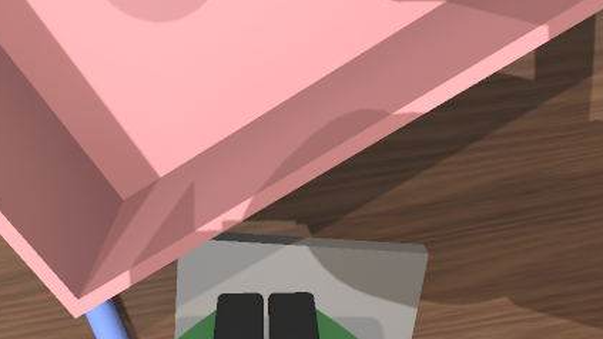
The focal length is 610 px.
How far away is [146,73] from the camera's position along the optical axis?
0.174 m

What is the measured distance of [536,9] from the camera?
131mm

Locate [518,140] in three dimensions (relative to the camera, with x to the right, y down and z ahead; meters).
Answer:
(0.067, -0.009, 0.195)

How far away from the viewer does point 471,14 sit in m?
0.152

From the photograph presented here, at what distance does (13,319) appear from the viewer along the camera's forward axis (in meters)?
0.203

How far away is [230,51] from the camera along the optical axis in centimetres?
17.4

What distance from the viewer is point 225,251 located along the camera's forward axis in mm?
194

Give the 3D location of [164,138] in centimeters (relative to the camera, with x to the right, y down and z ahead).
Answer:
(-4.1, -0.9, 18.2)

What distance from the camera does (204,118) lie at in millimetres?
181

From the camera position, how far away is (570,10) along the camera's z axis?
12.2 cm

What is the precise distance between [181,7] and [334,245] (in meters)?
0.087
